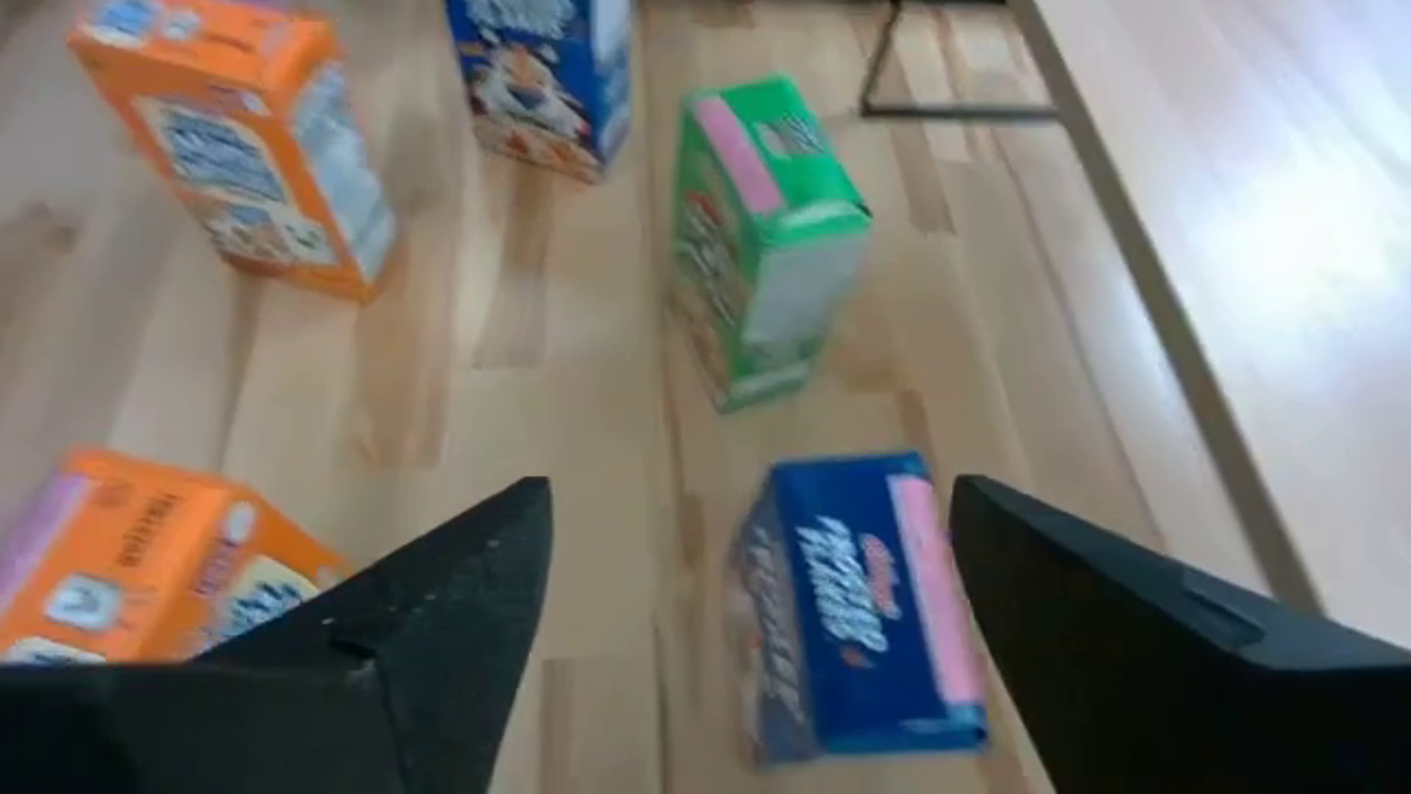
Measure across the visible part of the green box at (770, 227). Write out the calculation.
Actual size ~ 13.3 cm
Edges: (760, 400), (780, 76)
Size in the image = sqrt((780 - 760)**2 + (400 - 76)**2) = 325 px
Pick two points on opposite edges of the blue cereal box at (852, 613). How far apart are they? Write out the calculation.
Actual size ~ 6.9 cm
Edges: (840, 459), (863, 754)
Size in the image = sqrt((863 - 840)**2 + (754 - 459)**2) = 296 px
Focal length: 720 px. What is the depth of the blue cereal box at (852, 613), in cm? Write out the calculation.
Depth = focal length * actual size / size in the image = 720 * 6.9 / 296 = 16.8 cm
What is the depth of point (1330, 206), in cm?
21.6
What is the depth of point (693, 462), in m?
0.32
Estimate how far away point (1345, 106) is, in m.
0.24
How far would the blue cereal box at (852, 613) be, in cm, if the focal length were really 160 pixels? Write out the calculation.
Depth = focal length * actual size / size in the image = 160 * 6.9 / 296 = 3.7 cm
